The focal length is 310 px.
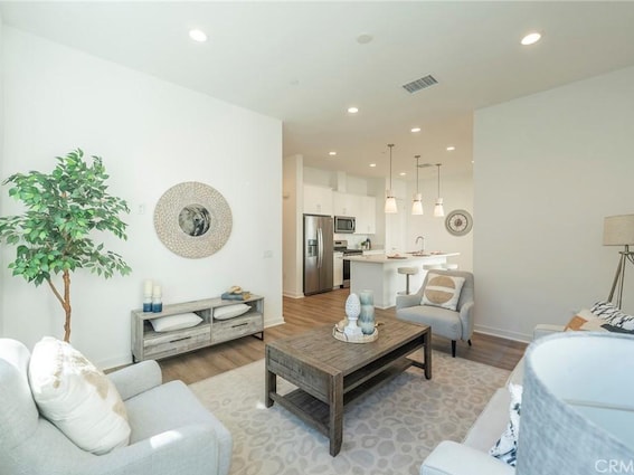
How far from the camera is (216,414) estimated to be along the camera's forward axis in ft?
7.34

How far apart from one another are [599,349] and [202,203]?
3627 mm

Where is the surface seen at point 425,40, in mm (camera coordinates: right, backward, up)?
(906, -2570, 1639)

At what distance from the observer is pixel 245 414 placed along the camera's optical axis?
2.22m

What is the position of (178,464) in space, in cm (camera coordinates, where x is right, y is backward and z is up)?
(-52, -118, -86)

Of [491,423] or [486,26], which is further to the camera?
[486,26]

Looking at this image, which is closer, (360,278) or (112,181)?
(112,181)

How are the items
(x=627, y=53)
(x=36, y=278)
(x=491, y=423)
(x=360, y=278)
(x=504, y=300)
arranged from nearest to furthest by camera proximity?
(x=491, y=423) < (x=36, y=278) < (x=627, y=53) < (x=504, y=300) < (x=360, y=278)

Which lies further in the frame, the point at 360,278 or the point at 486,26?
the point at 360,278

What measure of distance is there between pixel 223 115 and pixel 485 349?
4049mm

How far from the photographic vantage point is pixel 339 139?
16.8ft

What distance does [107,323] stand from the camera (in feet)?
9.70

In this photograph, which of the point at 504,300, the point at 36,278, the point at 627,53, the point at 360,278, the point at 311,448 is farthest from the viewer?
the point at 360,278

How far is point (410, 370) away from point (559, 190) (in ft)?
8.46

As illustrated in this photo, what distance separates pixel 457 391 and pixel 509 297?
1.81 m

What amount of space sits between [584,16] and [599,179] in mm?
1665

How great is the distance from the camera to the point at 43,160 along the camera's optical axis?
2.62 meters

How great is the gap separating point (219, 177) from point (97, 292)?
5.63 ft

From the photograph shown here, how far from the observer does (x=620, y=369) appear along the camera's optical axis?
0.38m

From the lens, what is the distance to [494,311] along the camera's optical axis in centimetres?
385

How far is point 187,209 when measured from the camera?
346cm

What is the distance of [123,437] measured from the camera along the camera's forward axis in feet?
4.05

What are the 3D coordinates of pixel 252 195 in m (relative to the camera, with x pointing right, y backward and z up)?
(-0.84, -4.06, 0.55)
